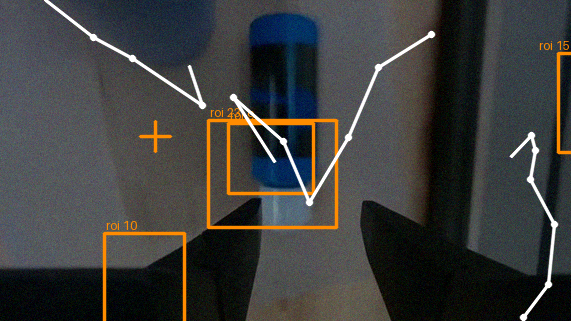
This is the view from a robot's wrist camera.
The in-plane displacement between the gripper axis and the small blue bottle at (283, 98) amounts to 0.011 m left and 0.037 m up.
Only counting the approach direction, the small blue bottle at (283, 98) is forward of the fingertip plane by 0.033 m.
